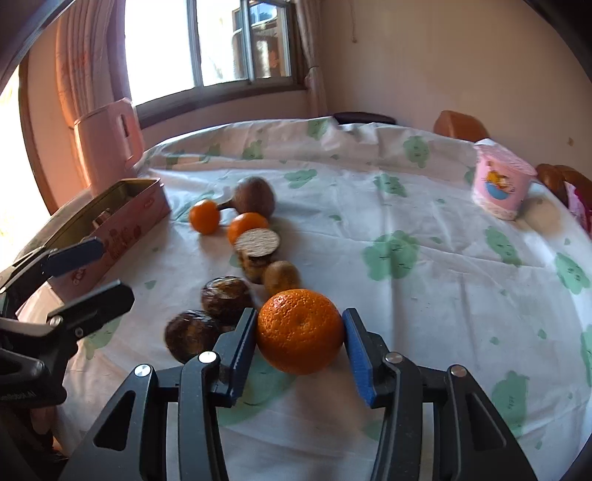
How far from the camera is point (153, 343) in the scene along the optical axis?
5.16 inches

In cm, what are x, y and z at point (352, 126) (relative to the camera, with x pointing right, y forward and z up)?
(9.5, 35.0, 22.9)

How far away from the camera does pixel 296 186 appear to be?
285mm

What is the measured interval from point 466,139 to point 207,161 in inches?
47.44

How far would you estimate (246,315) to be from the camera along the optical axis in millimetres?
108

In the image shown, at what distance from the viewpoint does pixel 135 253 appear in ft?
0.69

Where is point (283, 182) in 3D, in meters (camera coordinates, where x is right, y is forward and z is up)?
(-0.020, 0.298, 0.099)

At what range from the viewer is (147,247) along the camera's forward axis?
0.707 feet

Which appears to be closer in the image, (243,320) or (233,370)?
(233,370)

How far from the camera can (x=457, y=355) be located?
0.364 feet

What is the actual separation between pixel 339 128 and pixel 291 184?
0.523 feet

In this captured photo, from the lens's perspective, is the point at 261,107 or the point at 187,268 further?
the point at 261,107

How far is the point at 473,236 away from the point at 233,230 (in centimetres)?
24.7

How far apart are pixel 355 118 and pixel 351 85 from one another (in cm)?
63.2

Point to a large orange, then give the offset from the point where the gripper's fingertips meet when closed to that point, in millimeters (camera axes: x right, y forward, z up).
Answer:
(300, 329), offset (0, -30, 3)

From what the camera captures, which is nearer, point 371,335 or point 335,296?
point 371,335

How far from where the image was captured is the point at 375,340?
0.09m

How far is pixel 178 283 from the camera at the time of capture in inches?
6.88
